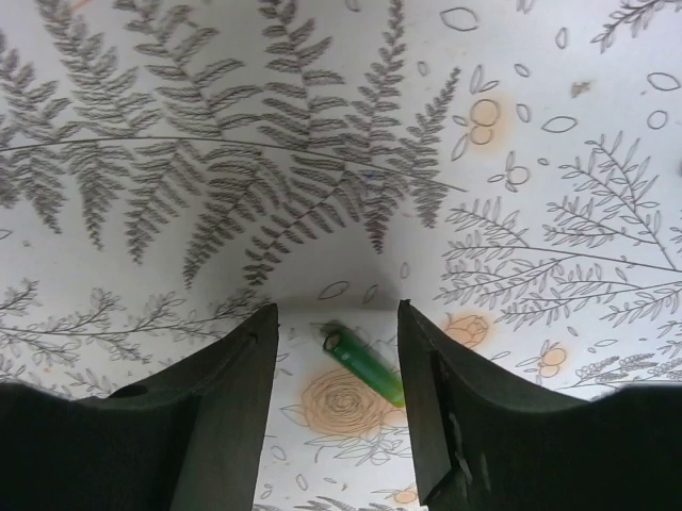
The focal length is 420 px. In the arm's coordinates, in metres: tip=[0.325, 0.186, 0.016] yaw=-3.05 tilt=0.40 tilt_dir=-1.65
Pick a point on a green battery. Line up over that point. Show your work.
Green battery: at (344, 346)
Where the gripper would land: (336, 306)
Error right in the image ≈ 0.003 m
Error up in the image ≈ -0.018 m
Image right, in the arm's axes = (cos(yaw), sin(yaw)) = (cos(-3.05), sin(-3.05)) = (-0.996, -0.091)
Image up, in the arm's axes = (-sin(yaw), cos(yaw)) = (0.091, -0.996)
Move = error right × image right + error up × image up = 0.003 × (-0.996, -0.091) + (-0.018) × (0.091, -0.996) = (-0.005, 0.018) m
Target = tip + move = (0.325, 0.186) + (-0.005, 0.018) = (0.320, 0.204) m
Length of the move = √((-0.005)² + 0.018²) = 0.019 m
Lined up before moving (within 0.02 m)? 0.019 < 0.02, so yes
